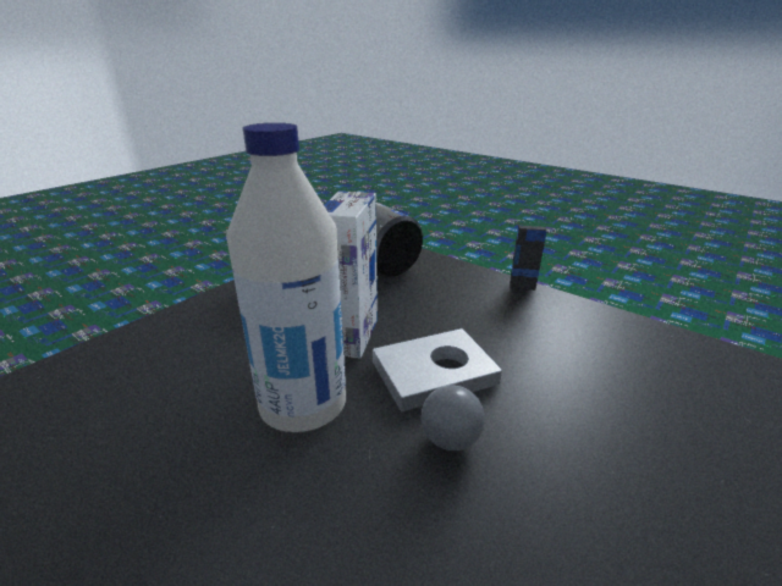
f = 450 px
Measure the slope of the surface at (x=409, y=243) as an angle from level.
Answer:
90 degrees
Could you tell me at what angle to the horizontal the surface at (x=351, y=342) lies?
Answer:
90 degrees
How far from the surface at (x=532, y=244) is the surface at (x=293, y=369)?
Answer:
30 cm
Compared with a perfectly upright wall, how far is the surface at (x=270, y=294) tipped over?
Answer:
0 degrees
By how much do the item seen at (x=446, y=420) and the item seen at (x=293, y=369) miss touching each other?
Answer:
6 cm
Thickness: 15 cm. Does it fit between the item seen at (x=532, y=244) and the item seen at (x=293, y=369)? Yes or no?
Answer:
Yes
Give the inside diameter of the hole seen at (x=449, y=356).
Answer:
3 cm
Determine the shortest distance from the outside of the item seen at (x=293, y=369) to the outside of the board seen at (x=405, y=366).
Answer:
3 cm
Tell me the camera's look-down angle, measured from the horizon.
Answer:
29 degrees
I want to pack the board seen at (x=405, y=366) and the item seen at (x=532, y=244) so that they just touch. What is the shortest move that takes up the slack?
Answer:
13 cm
